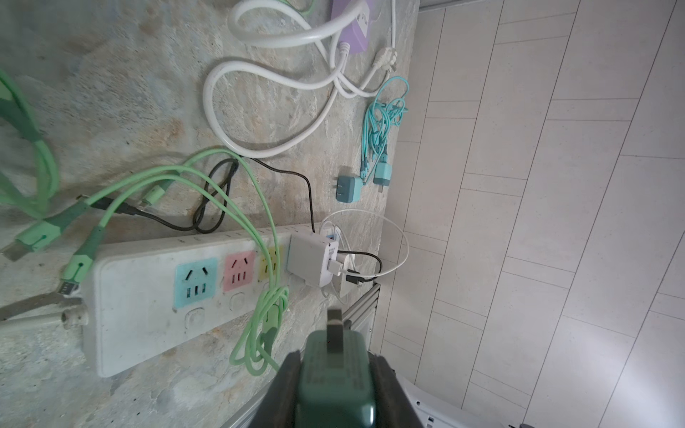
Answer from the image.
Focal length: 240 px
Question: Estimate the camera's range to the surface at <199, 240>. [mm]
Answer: ~203 millimetres

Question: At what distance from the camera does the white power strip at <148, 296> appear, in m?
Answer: ~0.167 metres

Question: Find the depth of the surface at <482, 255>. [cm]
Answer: ~62.1 centimetres

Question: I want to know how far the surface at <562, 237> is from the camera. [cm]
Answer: ~53.6 centimetres

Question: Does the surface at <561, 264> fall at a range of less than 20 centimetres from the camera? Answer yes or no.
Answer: no

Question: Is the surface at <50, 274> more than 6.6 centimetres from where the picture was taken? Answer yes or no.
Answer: yes

